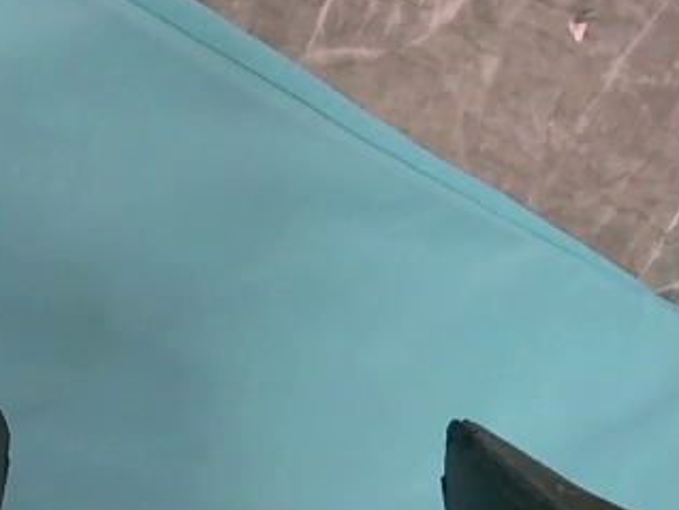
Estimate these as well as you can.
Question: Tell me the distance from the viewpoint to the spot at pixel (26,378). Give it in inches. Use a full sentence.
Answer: The camera sees the spot at pixel (26,378) at a depth of 9.2 inches.

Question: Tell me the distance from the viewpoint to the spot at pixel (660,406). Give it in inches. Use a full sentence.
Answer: The camera sees the spot at pixel (660,406) at a depth of 15.7 inches.

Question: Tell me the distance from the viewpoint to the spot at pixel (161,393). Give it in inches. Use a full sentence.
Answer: The camera sees the spot at pixel (161,393) at a depth of 10.2 inches.

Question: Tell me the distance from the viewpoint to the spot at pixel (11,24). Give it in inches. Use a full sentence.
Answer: The camera sees the spot at pixel (11,24) at a depth of 8.7 inches.

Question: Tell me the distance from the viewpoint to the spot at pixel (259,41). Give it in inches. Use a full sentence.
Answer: The camera sees the spot at pixel (259,41) at a depth of 10.3 inches.

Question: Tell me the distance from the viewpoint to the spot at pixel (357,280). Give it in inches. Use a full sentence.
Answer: The camera sees the spot at pixel (357,280) at a depth of 11.6 inches.

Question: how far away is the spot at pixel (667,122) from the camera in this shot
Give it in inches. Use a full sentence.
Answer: Looking through the camera, the spot at pixel (667,122) is about 14.7 inches away.

